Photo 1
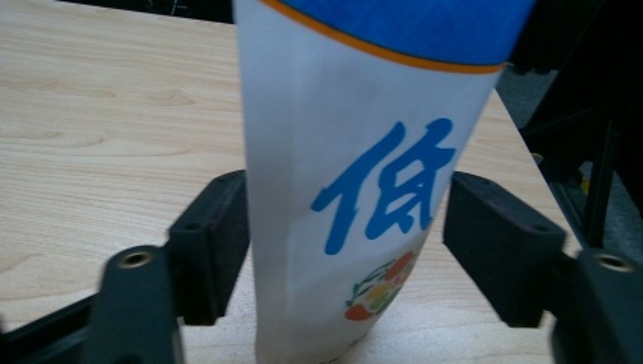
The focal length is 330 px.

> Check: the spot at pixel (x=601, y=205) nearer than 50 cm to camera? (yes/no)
No.
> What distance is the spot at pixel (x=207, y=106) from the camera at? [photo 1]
About 28.3 cm.
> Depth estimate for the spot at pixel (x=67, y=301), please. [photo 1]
About 16.1 cm.
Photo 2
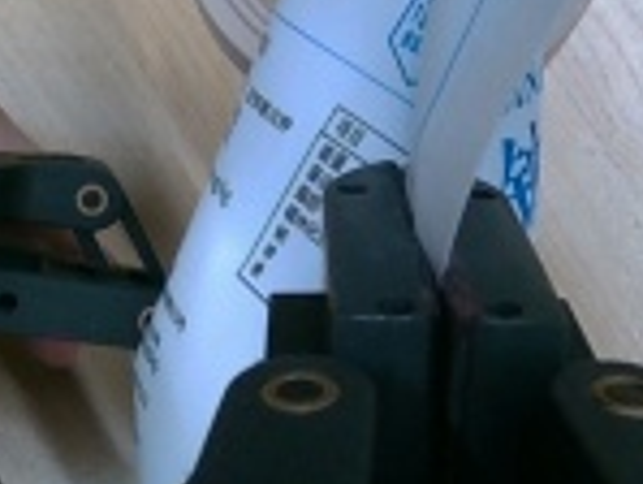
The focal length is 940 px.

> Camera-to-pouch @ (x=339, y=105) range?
About 12.1 cm.
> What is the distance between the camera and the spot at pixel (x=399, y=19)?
About 11.6 cm.
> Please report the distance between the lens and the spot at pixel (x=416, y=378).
About 8.2 cm.
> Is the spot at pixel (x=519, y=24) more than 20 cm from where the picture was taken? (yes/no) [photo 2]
No.
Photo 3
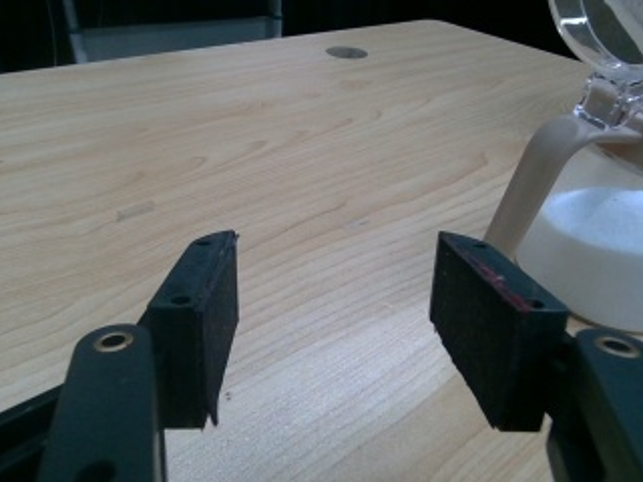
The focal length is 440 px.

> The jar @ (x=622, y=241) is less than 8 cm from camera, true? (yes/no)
No.
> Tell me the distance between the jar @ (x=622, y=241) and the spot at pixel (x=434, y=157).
About 15.7 cm.
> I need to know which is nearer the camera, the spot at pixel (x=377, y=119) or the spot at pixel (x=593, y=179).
The spot at pixel (x=593, y=179).
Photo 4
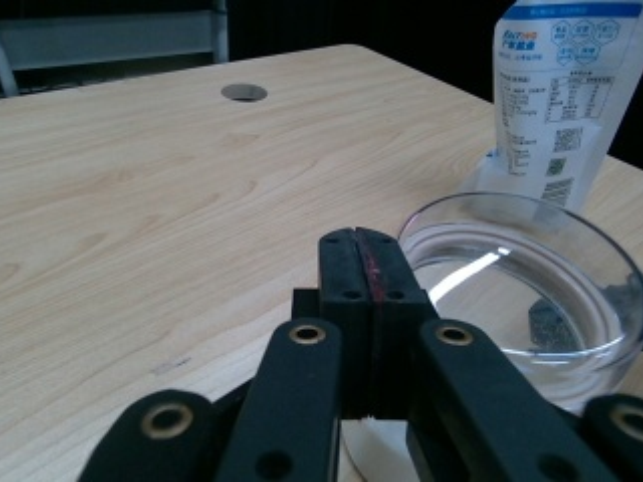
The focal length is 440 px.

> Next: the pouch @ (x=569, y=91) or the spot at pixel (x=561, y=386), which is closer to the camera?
The spot at pixel (x=561, y=386).
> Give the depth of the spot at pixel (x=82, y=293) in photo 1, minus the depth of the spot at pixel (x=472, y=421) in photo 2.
8.4 cm.
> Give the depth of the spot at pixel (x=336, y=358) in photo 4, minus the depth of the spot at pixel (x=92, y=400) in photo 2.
-18.6 cm.
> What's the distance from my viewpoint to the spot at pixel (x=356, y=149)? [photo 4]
About 40.2 cm.
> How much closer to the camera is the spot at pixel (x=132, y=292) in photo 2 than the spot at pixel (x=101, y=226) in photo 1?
3.8 cm.
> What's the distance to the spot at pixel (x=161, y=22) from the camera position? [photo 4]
About 151.7 cm.
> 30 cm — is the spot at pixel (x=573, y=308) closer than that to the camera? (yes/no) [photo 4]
Yes.
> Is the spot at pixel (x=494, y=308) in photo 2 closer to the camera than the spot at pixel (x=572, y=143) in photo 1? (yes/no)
Yes.
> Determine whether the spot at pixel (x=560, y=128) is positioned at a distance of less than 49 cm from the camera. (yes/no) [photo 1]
No.
